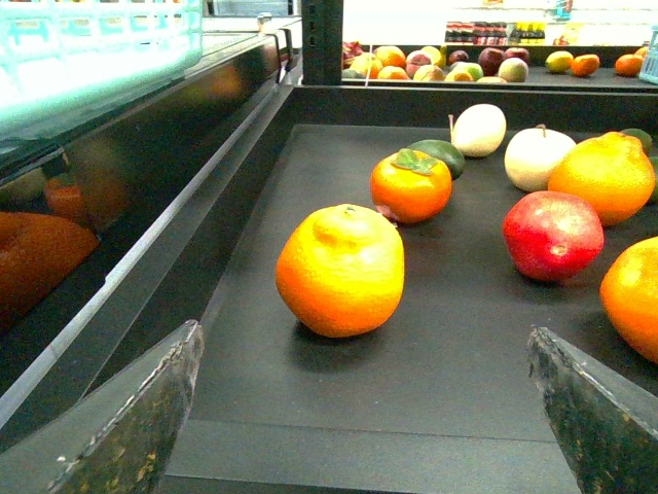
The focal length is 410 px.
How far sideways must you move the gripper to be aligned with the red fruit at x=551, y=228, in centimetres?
17.4 centimetres right.
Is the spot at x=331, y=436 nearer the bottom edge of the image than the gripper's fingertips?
Yes.
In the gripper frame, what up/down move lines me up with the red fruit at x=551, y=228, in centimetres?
8.1 centimetres down.
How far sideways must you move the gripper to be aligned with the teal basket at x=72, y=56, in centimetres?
16.3 centimetres left.
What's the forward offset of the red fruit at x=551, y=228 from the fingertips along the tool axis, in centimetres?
22.0 centimetres.
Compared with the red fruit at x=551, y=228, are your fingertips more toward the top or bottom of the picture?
Bottom.
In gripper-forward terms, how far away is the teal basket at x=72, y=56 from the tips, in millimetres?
194 millimetres.
